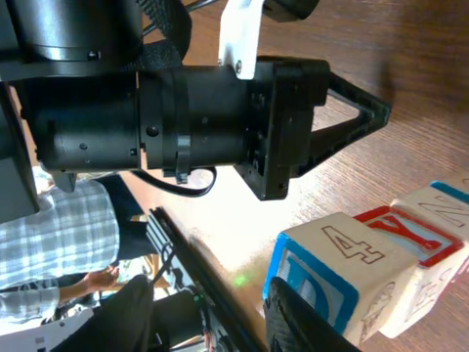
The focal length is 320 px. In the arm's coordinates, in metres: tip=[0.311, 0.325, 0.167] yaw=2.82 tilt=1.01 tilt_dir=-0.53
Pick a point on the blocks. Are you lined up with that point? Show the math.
Blocks: pixel (355, 259)
Going straight down, the gripper lands at: (453, 196)
Offset right in the image ≈ 0.024 m (measured parallel to the ground, though from here the point appears left of the landing spot)
Offset up in the image ≈ 0.010 m (measured parallel to the ground, though from here the point appears below the landing spot)
Image right, in the arm's axes = (cos(yaw), sin(yaw)) = (cos(2.82), sin(2.82)) = (-0.949, 0.316)
Image up, in the arm's axes = (-sin(yaw), cos(yaw)) = (-0.316, -0.949)
Move = offset right × image right + offset up × image up = 0.024 × (-0.949, 0.316) + 0.010 × (-0.316, -0.949) = (-0.026, -0.002) m
New position = tip + move = (0.311, 0.325) + (-0.026, -0.002) = (0.285, 0.323) m
Length of the move = √((-0.026)² + (-0.002)²) = 0.026 m
Lined up (within 0.02 m)? 0.026 ≥ 0.02, so no
